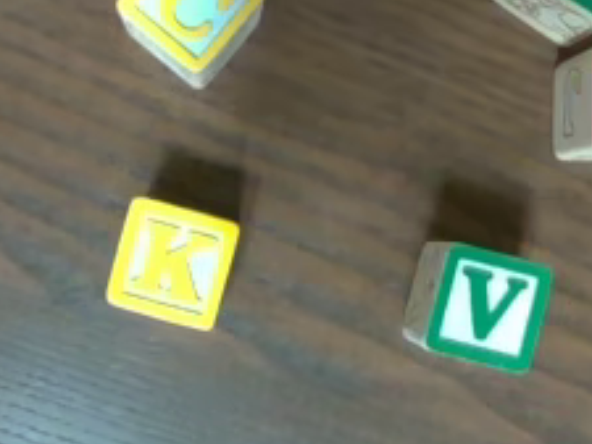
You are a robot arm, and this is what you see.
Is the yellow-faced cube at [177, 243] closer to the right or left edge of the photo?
Left.
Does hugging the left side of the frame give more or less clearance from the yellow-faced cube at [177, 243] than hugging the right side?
Less.
